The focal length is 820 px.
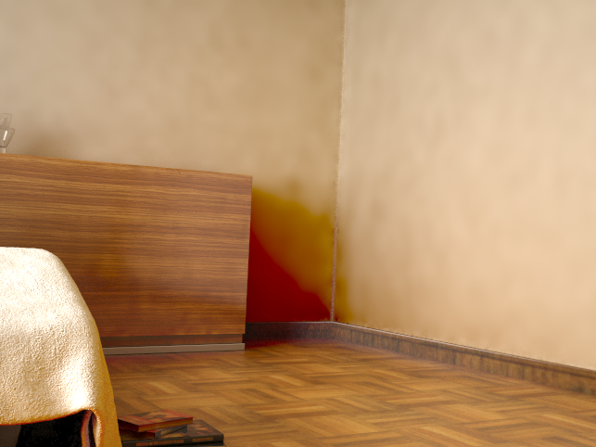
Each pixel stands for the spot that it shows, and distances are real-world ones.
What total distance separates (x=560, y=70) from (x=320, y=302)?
213 cm

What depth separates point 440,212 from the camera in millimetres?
4135

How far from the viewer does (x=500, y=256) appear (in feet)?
12.3

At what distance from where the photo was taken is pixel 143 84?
14.5 ft

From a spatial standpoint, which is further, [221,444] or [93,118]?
[93,118]

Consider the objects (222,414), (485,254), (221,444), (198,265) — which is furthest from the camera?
(198,265)

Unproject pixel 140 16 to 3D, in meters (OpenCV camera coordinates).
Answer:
(-0.84, -1.11, 4.43)

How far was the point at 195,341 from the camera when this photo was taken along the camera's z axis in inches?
163

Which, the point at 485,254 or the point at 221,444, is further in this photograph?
the point at 485,254

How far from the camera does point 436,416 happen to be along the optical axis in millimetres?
2712

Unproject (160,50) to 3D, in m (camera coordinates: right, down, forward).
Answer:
(-0.74, -0.94, 4.48)

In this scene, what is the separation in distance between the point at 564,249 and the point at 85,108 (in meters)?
2.49

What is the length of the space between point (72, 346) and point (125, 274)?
2229mm

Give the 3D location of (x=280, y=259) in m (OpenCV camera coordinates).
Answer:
(-0.10, 0.21, 4.83)

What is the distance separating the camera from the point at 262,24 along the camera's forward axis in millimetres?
4774

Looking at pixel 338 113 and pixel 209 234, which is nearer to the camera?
pixel 209 234

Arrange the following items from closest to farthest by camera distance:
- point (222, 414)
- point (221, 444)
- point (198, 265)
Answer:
point (221, 444) → point (222, 414) → point (198, 265)

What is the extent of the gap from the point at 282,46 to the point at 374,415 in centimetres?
273

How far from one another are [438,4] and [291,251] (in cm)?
166

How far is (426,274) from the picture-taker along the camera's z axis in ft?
13.8

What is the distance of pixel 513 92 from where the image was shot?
12.2 feet

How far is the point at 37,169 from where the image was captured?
3.74 meters

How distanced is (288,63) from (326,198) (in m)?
0.84
